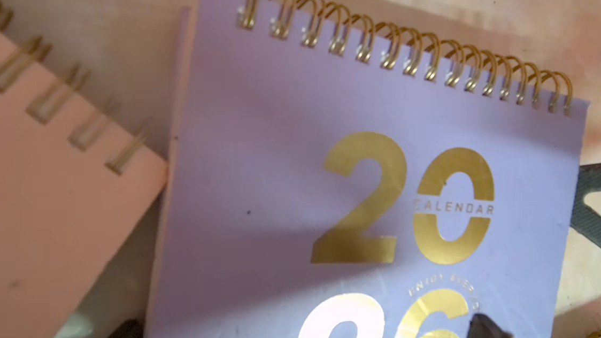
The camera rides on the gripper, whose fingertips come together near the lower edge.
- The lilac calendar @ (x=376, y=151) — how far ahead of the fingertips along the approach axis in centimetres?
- 2.9 cm.
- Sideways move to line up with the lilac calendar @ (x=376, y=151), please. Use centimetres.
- 2.2 cm right.
